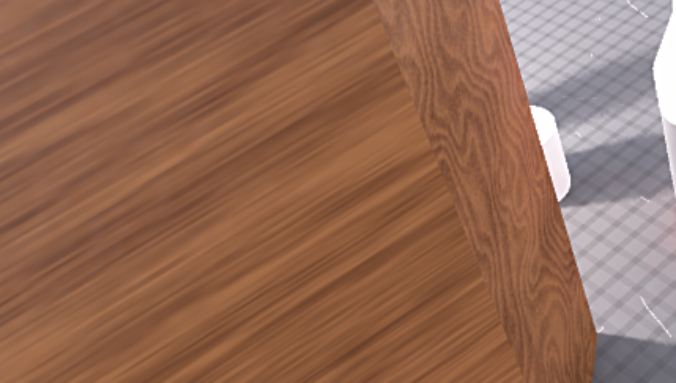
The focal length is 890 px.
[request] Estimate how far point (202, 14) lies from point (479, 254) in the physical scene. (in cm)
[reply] 21.5 centimeters
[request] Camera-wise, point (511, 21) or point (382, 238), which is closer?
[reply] point (382, 238)
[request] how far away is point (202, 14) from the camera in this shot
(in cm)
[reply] 32.9 centimeters
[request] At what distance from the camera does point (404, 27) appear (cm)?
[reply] 39.7 centimeters
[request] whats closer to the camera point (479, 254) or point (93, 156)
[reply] point (93, 156)
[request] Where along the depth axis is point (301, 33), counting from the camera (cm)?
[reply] 34.8 centimeters
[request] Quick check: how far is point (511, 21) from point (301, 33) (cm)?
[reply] 84.7 centimeters
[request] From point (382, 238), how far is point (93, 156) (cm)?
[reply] 13.8 centimeters
